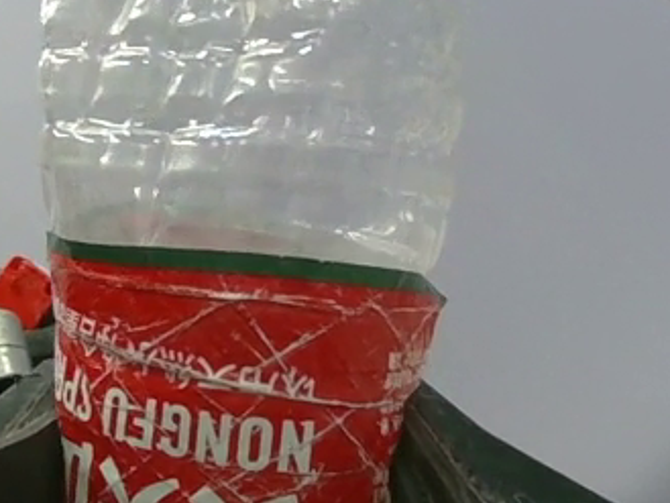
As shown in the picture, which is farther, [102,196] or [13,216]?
[13,216]

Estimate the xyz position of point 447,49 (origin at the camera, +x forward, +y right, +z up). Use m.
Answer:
(0.107, 0.013, 0.024)

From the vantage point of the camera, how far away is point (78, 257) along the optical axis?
0.098 meters

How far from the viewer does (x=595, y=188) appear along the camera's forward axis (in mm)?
795

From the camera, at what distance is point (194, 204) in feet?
0.305

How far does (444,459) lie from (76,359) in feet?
0.140

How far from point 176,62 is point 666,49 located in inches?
31.88

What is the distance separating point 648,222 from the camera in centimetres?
80.3

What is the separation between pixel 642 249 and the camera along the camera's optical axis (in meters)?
0.799

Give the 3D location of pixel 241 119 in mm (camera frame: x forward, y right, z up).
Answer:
(94, -10, 14)

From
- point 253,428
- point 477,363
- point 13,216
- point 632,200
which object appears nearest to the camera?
point 253,428

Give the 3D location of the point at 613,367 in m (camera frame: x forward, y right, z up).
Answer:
(0.781, 0.235, -0.099)

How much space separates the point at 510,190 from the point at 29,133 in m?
0.402

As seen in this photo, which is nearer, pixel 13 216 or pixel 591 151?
pixel 13 216

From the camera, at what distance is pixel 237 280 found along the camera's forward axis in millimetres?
92

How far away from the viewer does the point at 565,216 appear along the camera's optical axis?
785mm

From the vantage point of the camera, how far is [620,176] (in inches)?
31.57

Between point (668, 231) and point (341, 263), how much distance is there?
768mm

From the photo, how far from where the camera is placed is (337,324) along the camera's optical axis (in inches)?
3.74

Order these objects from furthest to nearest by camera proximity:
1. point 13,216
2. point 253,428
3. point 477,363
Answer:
point 477,363 → point 13,216 → point 253,428

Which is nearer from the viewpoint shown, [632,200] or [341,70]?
[341,70]

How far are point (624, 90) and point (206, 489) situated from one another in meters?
0.784

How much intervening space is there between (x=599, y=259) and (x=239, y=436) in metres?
0.734
